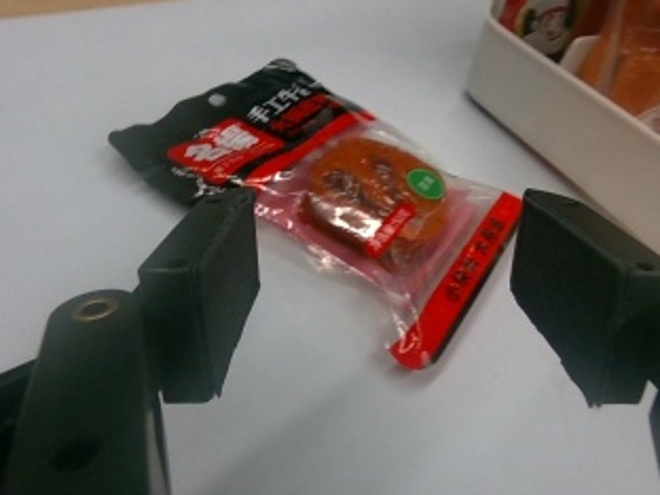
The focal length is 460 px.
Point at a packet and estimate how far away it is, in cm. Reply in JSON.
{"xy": [392, 223], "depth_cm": 17.7}
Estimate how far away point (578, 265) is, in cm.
8.2
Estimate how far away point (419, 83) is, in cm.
29.0
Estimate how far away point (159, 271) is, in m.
0.071
